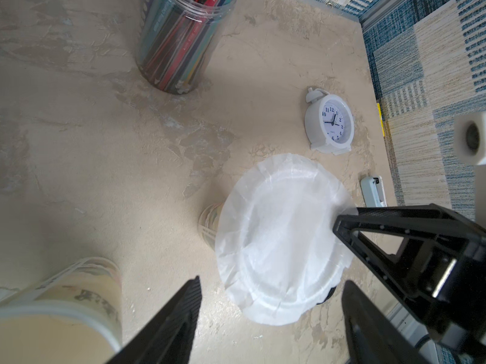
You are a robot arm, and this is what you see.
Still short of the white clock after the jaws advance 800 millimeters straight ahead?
nope

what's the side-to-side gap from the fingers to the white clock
right by 116 millimeters

